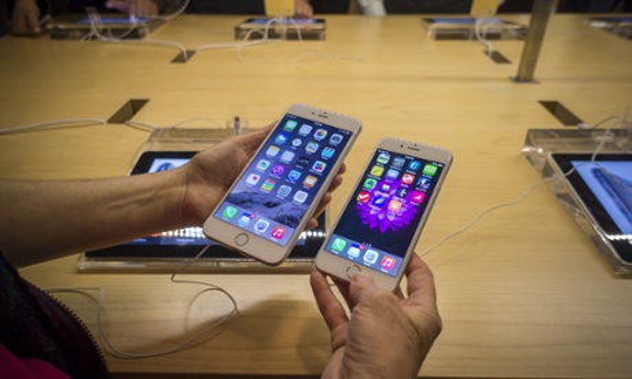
The overall length of the display device near (191, 239) works out to 22.7 cm.
The camera sees the white iphone near (283, 183) at a depth of 51.6 cm.
The longest side of the white iphone near (283, 183) is approximately 16.7 cm.
